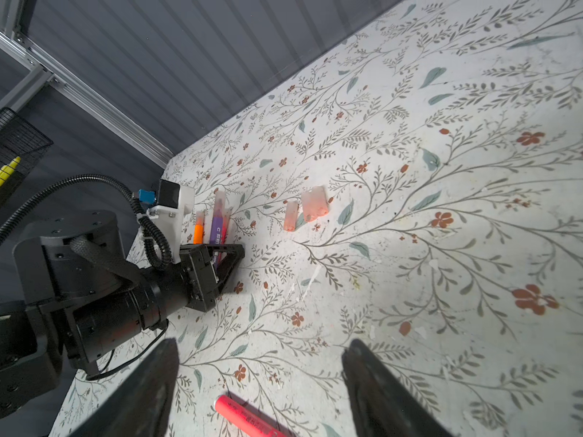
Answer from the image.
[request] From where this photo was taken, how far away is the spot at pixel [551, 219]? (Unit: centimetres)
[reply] The camera is 19.6 cm from the spot at pixel [551, 219].
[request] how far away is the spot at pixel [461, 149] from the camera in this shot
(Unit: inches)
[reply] 10.0 in from the camera.
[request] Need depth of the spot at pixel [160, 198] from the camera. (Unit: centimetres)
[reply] Approximately 26.2 cm.
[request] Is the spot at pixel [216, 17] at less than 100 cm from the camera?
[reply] yes
